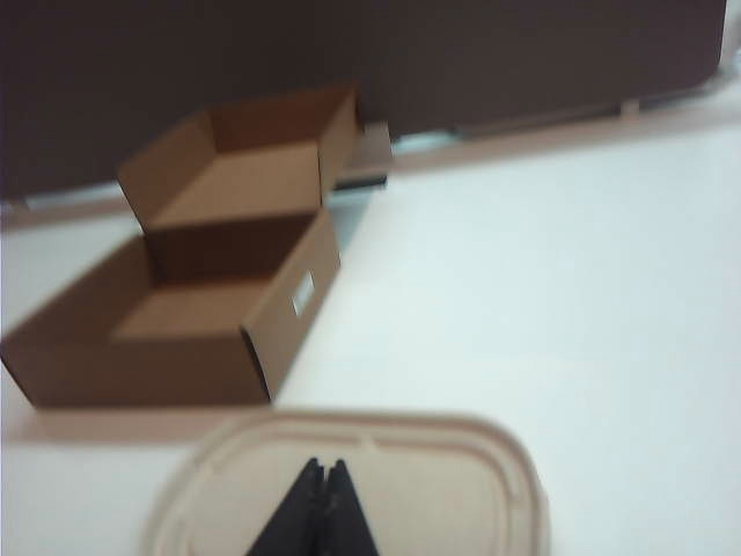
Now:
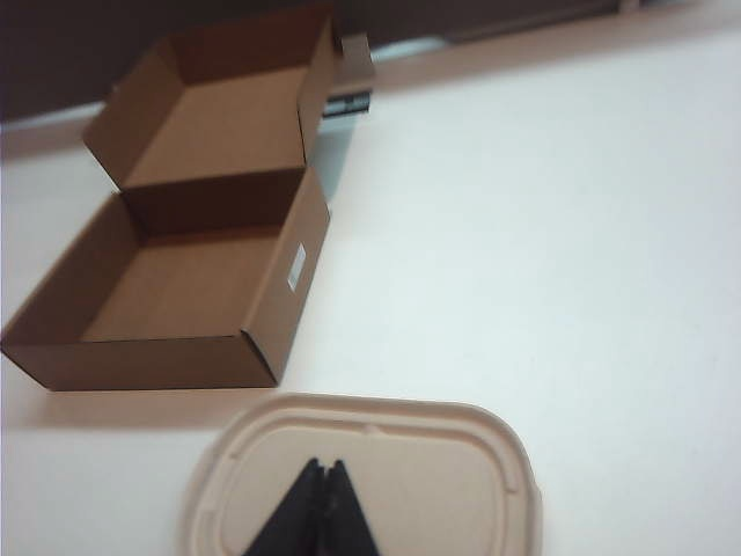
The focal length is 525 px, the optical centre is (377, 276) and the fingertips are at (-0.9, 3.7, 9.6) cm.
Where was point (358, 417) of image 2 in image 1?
[356, 429]
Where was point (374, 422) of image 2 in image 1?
[373, 435]
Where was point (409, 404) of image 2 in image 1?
[410, 417]
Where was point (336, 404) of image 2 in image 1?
[334, 418]
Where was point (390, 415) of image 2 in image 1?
[390, 428]
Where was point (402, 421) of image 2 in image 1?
[402, 434]
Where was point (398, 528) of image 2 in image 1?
[398, 533]
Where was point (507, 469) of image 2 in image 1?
[510, 478]
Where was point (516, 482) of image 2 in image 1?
[521, 490]
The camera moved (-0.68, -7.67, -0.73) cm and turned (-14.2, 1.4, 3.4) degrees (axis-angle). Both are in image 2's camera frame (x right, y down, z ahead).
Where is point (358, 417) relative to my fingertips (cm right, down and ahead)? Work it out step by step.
In image 1: (356, 429)
Lens distortion: small
With the camera's turn undone = (356, 429) rotated by (14.2, -1.4, -3.4) degrees = (349, 296)
Disparity in y = 296 - 417 = -121 px
Pixels from centre = 296 - 276 = 20 px
Depth = (focal length · move down - pixels from centre · move ahead) / disparity = (525 · (-7.67) - 20 · (-0.73)) / (-121) = (-4026.75 - (-14.6)) / (-121) = -4012.15 / (-121) = 33.2 cm
Right of the camera = (x - centre x) · depth / focal length = (358 - 377) · 33.2 / 525 = -1.2 cm
Down from the camera = (y - centre y) · depth / focal length = (417 - 276) · 33.2 / 525 = 8.9 cm
Offset = (right, down, depth) - fingertips = (-1.2, 8.9, 33.2) - (-0.9, 3.7, 9.6) = (-0.3, 5.2, 23.6) cm
Between the fingers? no
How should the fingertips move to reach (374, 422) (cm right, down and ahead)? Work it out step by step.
In image 1: (373, 435)
Lens distortion: small
With the camera's turn undone = (373, 435) rotated by (14.2, -1.4, -3.4) degrees = (366, 301)
Disparity in y = 301 - 422 = -121 px
Pixels from centre = 301 - 276 = 25 px
Depth = (focal length · move down - pixels from centre · move ahead) / disparity = (525 · (-7.67) - 25 · (-0.73)) / (-121) = (-4026.75 - (-18.25)) / (-121) = -4008.5 / (-121) = 33.1 cm
Right of the camera = (x - centre x) · depth / focal length = (374 - 377) · 33.1 / 525 = -0.2 cm
Down from the camera = (y - centre y) · depth / focal length = (422 - 276) · 33.1 / 525 = 9.2 cm
Offset = (right, down, depth) - fingertips = (-0.2, 9.2, 33.1) - (-0.9, 3.7, 9.6) = (0.7, 5.5, 23.5) cm
Between the fingers? no
